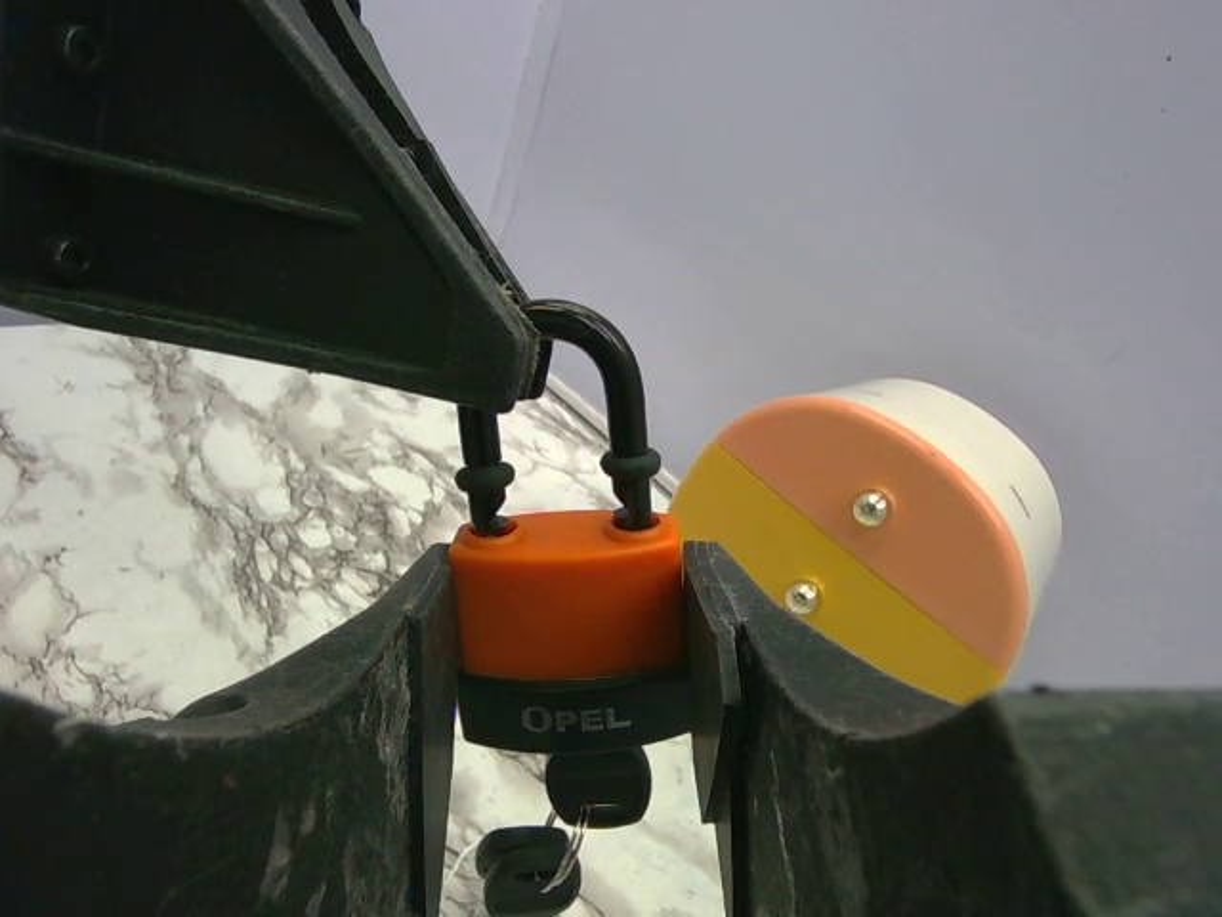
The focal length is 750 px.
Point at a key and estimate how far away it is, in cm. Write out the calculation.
Position in the image: (598, 780)
Opposite edges: (549, 794), (649, 785)
Size in the image = √((649 − 549)² + (794 − 785)²) = 100 px
Actual size ≈ 2.0 cm
Distance = focal length × actual size ÷ size in the image = 750 × 2.0 ÷ 100 = 15.0 cm
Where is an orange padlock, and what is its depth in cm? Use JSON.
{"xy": [568, 595], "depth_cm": 13.1}
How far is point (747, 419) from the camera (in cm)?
48.3
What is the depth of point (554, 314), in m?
0.127
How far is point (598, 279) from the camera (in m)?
0.821
